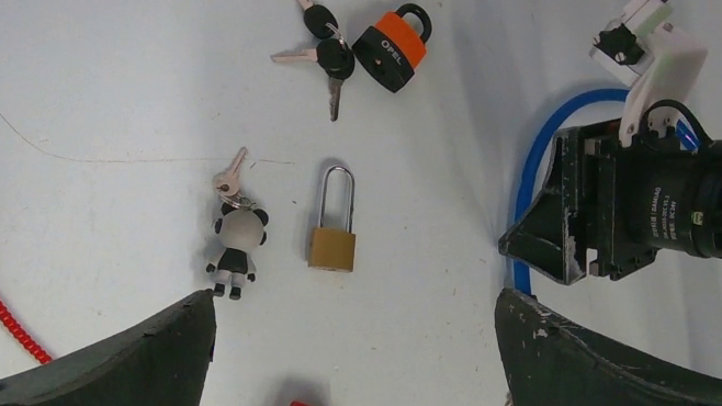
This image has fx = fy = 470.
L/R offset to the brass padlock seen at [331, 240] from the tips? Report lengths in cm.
1.6 cm to the left
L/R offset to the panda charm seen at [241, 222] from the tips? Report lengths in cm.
6.8 cm to the left
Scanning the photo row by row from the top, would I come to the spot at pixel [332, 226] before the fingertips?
yes
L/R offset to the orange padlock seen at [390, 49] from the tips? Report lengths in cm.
2.3 cm to the right
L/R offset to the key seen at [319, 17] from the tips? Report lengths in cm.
2.6 cm to the left
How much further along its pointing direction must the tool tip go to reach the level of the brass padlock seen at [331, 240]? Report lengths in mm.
118 mm
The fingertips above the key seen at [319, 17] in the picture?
no
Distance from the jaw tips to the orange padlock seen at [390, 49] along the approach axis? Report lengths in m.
0.232 m
